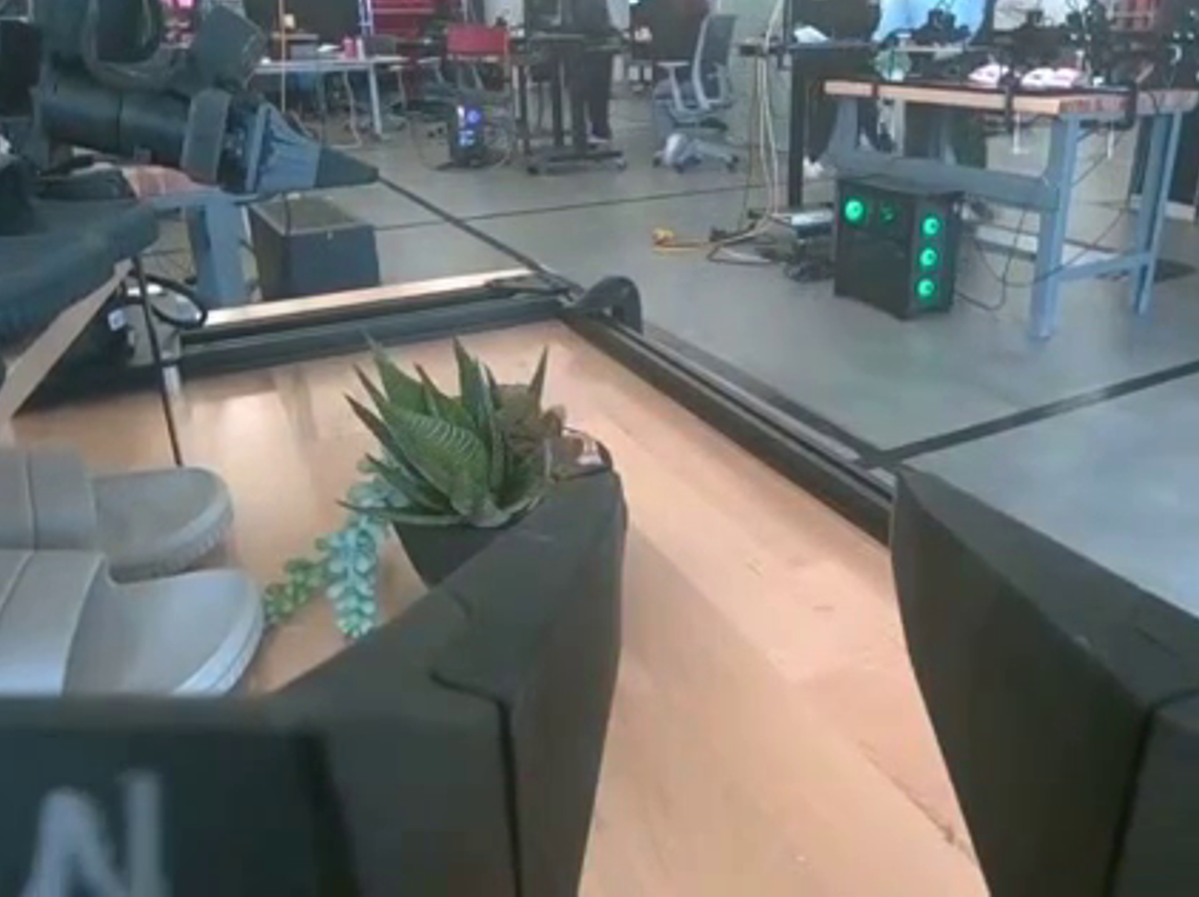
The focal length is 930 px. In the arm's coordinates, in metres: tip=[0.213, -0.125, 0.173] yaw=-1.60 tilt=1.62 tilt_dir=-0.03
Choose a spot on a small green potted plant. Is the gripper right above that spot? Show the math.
Small green potted plant: at (477, 457)
Spot straight below the gripper: below the picture
Gap right in the picture ≈ -0.090 m
Gap up in the picture ≈ 0.242 m
Picture right, in the arm's axes = (cos(yaw), sin(yaw)) = (cos(-1.60), sin(-1.60)) = (-0.029, -1.000)
Picture up, in the arm's axes = (-sin(yaw), cos(yaw)) = (1.000, -0.029)
Move = gap right × picture right + gap up × picture up = -0.090 × (-0.029, -1.000) + 0.242 × (1.000, -0.029) = (0.245, 0.083) m
New position = tip + move = (0.213, -0.125) + (0.245, 0.083) = (0.458, -0.042) m
Length of the move = √(0.245² + 0.083²) = 0.259 m
Lined up (within 0.02 m)? 0.259 ≥ 0.02, so no
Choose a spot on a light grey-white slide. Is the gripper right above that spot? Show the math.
Light grey-white slide: at (32, 502)
Spot straight below the gripper: below the picture
Gap right in the picture ≈ -0.296 m
Gap up in the picture ≈ 0.270 m
Picture right, in the arm's axes = (cos(yaw), sin(yaw)) = (cos(-1.60), sin(-1.60)) = (-0.029, -1.000)
Picture up, in the arm's axes = (-sin(yaw), cos(yaw)) = (1.000, -0.029)
Move = gap right × picture right + gap up × picture up = -0.296 × (-0.029, -1.000) + 0.270 × (1.000, -0.029) = (0.279, 0.288) m
New position = tip + move = (0.213, -0.125) + (0.279, 0.288) = (0.492, 0.163) m
Length of the move = √(0.279² + 0.288²) = 0.401 m
Lined up (within 0.02 m)? 0.401 ≥ 0.02, so no
